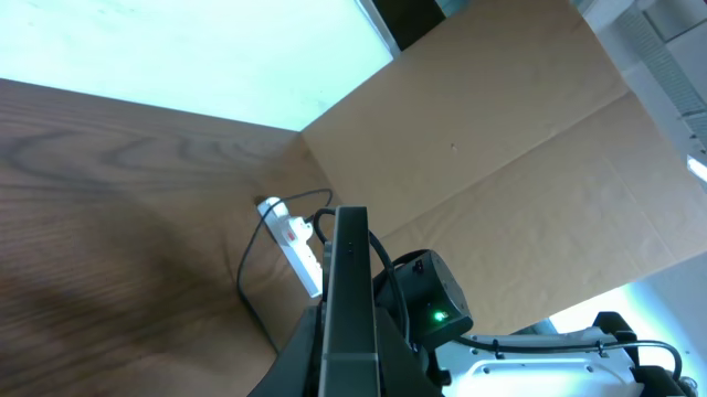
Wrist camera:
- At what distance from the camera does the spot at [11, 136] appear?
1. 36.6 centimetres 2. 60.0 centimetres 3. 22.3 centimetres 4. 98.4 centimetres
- 1.
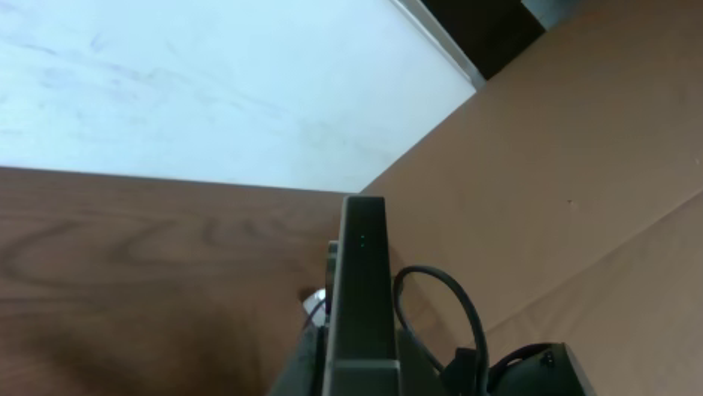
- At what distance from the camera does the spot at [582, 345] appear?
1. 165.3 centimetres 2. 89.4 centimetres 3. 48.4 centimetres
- 2.
